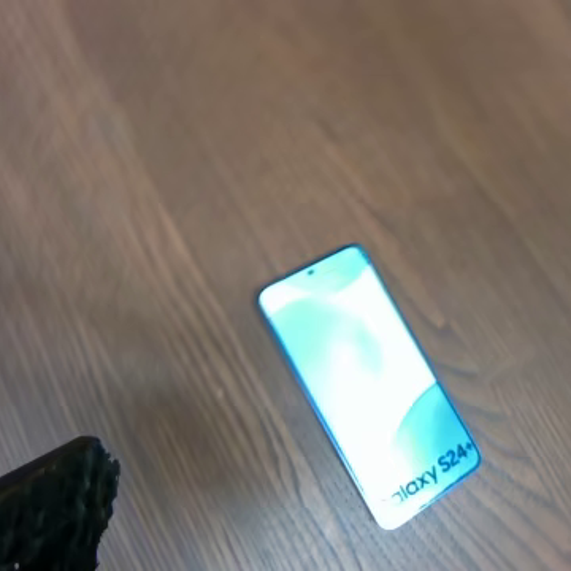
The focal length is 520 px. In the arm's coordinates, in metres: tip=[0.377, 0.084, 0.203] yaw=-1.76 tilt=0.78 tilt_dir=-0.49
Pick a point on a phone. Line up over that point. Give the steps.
Phone: at (398, 433)
Spot straight below the gripper: (251, 445)
Offset right in the image ≈ 0.085 m
Offset up in the image ≈ 0.007 m
Image right, in the arm's axes = (cos(yaw), sin(yaw)) = (cos(-1.76), sin(-1.76)) = (-0.188, -0.982)
Image up, in the arm's axes = (-sin(yaw), cos(yaw)) = (0.982, -0.188)
Move = offset right × image right + offset up × image up = 0.085 × (-0.188, -0.982) + 0.007 × (0.982, -0.188) = (-0.009, -0.085) m
Goal = tip + move = (0.377, 0.084) + (-0.009, -0.085) = (0.368, -0.001) m
Length of the move = √((-0.009)² + (-0.085)²) = 0.085 m
Lined up before moving (within 0.02 m)? 0.085 ≥ 0.02, so no
